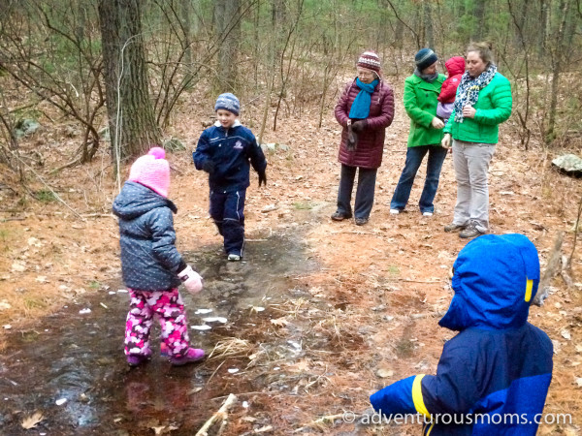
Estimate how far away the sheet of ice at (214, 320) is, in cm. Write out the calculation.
Opposite edges: (202, 319), (227, 320)
Real size ≈ 22.5 cm
Size in pixels = √((227 - 202)² + (320 - 319)²) = 25 px
Focal length ≈ 520 px
Distance = focal length · real size / size in pixels = 520 · 22.5 / 25 = 468.0 cm
